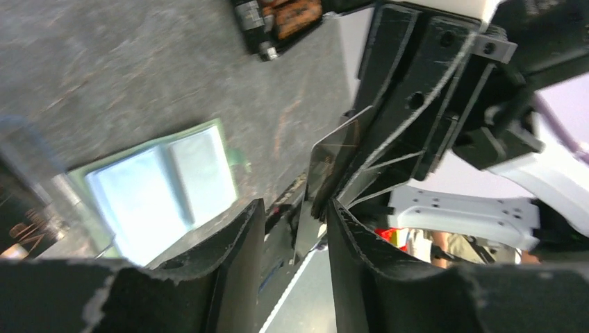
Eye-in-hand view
camera proximity the wallet located at x=163, y=187 vs point x=69, y=198	Point x=69, y=198.
camera proximity point x=156, y=65 vs point x=565, y=28	Point x=565, y=28.
camera proximity point x=564, y=249 vs point x=52, y=166	Point x=52, y=166.
camera proximity point x=453, y=39 vs point x=71, y=109	Point x=453, y=39.
real distance the wallet located at x=163, y=187 to point x=156, y=65	118 mm.
